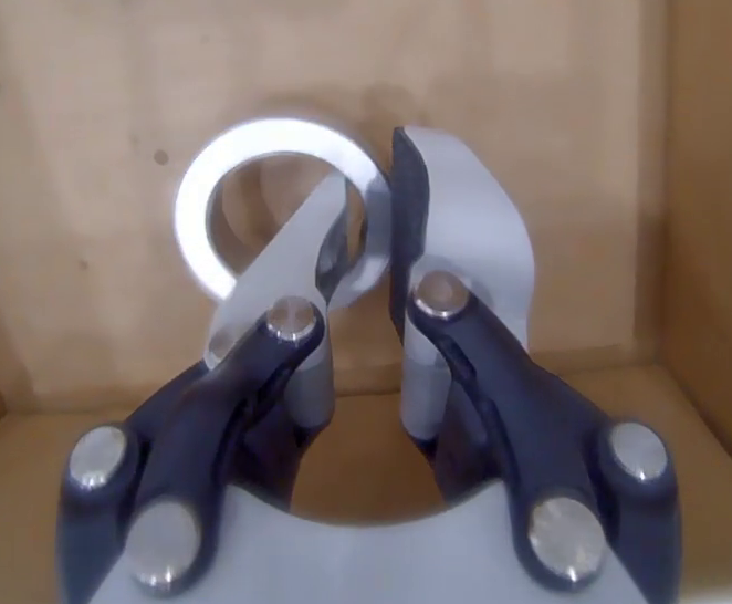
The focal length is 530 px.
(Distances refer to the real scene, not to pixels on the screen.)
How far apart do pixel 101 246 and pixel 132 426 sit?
0.085 m

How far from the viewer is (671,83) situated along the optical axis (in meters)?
0.114

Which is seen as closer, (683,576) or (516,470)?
(516,470)

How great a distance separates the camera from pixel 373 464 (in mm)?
141

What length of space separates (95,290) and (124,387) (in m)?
0.033

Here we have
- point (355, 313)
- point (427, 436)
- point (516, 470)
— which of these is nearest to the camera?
point (516, 470)

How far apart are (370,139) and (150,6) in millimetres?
62

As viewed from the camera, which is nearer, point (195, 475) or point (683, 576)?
point (195, 475)

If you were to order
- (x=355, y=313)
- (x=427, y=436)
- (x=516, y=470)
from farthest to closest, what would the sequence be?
1. (x=355, y=313)
2. (x=427, y=436)
3. (x=516, y=470)

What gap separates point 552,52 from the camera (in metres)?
0.114

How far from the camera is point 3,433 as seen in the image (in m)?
0.169

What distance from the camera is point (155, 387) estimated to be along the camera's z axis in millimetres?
172

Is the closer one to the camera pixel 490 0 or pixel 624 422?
pixel 624 422

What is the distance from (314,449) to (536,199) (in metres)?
0.086

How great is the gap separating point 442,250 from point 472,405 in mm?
29

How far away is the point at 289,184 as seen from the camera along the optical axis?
0.445ft

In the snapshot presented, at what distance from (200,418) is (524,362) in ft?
0.153

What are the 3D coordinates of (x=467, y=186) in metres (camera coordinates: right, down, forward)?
(0.020, -0.022, 0.102)

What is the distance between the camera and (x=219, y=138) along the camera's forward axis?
112 millimetres

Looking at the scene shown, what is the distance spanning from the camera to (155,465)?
0.240ft

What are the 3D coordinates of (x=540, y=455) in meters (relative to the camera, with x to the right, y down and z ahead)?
(0.022, 0.019, 0.071)

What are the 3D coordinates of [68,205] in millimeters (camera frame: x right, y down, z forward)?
(-82, -26, 143)

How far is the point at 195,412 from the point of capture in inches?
3.08
